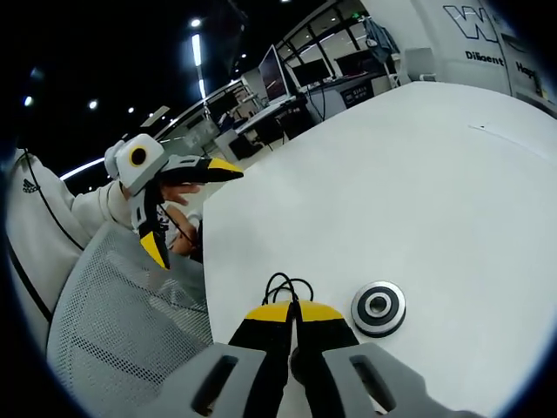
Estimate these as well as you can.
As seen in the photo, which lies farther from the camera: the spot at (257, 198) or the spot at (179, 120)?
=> the spot at (179, 120)
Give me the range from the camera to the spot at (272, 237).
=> 0.253 m
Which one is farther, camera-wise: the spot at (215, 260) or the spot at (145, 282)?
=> the spot at (215, 260)
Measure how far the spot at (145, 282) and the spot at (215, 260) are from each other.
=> 0.121 m
